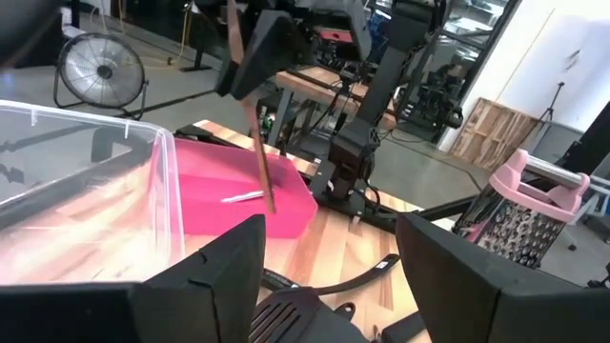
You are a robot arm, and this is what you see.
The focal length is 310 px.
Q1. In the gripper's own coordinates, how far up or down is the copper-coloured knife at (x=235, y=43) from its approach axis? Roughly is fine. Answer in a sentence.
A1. In the gripper's own frame, the vertical correction needed to align with the copper-coloured knife at (x=235, y=43) is 7 centimeters up.

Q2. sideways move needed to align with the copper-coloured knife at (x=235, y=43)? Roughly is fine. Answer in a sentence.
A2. Taken left-right from the claw, the copper-coloured knife at (x=235, y=43) is located 7 centimeters to the left.

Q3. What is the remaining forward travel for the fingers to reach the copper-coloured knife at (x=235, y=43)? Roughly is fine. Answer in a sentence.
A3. Measured along the approach axis, the fingertips are short of the copper-coloured knife at (x=235, y=43) by 20 centimeters.

